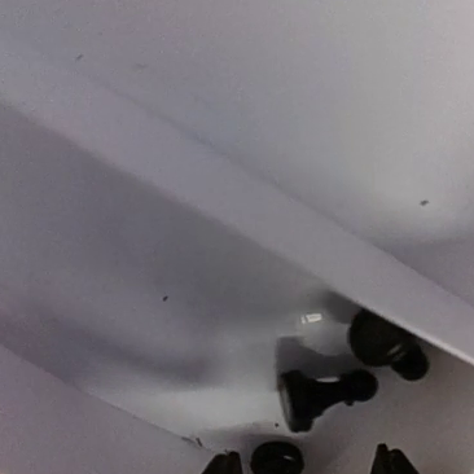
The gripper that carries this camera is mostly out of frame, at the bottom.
In the wrist cam, what up/down offset separates the end effector's pointing axis from the smooth white tray seen at [187, 144]?
Options: down: 6.9 centimetres | up: 6.9 centimetres

up: 6.9 centimetres

From where this photo was taken, how far away is the black pawn seen at [276, 460]?
Options: 11.7 centimetres | 50.0 centimetres | 5.7 centimetres | 24.2 centimetres

11.7 centimetres

Along the gripper's pointing direction, how far is the fingertip plane from the smooth white tray seen at [187, 144]?
Options: 2.4 centimetres | 8.8 centimetres | 4.6 centimetres

2.4 centimetres

